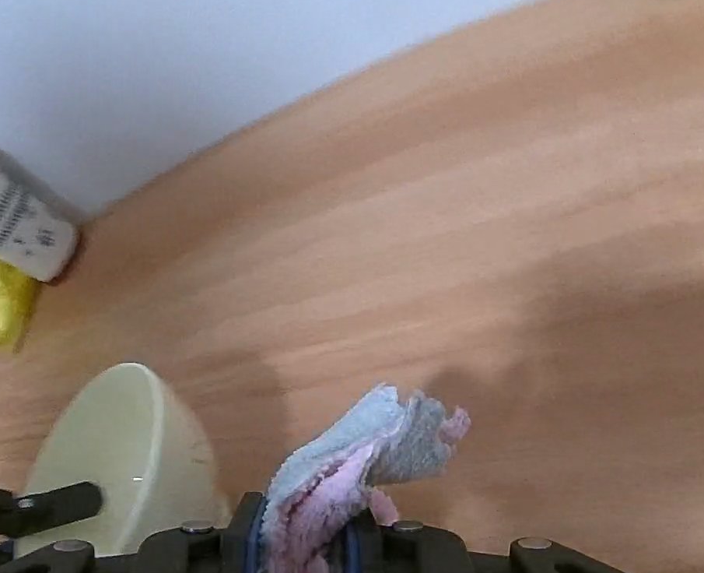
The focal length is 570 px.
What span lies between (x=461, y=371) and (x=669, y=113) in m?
0.17

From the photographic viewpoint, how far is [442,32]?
383 millimetres

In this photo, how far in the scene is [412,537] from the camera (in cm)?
9.4

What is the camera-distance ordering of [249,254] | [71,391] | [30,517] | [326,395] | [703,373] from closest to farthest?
1. [703,373]
2. [30,517]
3. [326,395]
4. [249,254]
5. [71,391]

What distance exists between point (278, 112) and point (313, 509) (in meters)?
0.39

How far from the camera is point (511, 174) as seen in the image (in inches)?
11.41

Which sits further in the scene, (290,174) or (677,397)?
(290,174)

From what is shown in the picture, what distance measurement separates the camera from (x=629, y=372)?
0.680ft

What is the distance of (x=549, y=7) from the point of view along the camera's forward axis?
1.119 ft

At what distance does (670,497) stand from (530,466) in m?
0.06

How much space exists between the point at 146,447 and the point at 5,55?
35.6 centimetres

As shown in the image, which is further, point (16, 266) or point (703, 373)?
point (16, 266)

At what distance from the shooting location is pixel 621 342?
21.5cm

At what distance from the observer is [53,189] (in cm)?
53.8

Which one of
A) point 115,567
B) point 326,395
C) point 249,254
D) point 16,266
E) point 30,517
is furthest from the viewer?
point 16,266

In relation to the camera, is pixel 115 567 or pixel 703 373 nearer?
pixel 115 567

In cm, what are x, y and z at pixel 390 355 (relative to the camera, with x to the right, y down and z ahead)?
(1.8, 3.2, 27.5)

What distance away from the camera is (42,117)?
0.46 meters

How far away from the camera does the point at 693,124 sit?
9.52 inches

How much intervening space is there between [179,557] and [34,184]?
0.56 metres

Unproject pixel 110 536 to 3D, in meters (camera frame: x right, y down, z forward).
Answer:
(-0.111, 0.113, 0.237)

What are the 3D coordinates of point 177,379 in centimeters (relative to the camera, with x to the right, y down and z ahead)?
(-10.9, 5.7, 35.7)

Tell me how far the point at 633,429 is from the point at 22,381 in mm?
519
